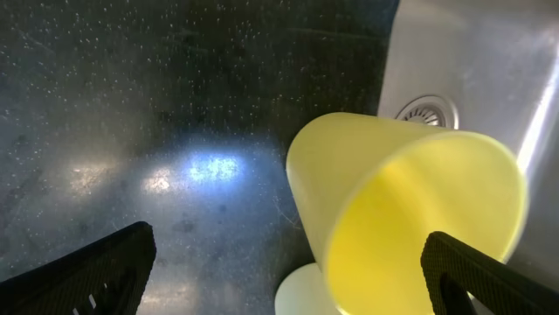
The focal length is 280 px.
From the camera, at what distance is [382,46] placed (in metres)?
0.16

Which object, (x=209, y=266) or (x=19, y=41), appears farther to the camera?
(x=209, y=266)

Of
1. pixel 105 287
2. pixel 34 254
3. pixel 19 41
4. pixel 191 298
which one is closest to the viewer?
pixel 105 287

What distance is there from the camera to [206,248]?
16.9 centimetres

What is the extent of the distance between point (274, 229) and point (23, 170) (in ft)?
0.43

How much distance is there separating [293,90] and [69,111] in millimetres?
108

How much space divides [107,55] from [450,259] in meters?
0.15

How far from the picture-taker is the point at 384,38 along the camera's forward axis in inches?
6.23

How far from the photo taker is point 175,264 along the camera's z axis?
16.6 centimetres

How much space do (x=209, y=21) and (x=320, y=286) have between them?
17.3cm

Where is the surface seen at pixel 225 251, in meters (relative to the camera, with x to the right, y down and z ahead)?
(-0.029, 0.057, 0.173)

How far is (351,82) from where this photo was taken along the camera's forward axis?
161mm

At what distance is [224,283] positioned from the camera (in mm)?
180

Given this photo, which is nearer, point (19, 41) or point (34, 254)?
point (19, 41)

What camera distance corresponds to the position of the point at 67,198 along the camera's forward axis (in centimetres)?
14.0

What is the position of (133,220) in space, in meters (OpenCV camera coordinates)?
(-0.076, 0.034, 0.152)

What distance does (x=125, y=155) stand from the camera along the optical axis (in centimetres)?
14.1
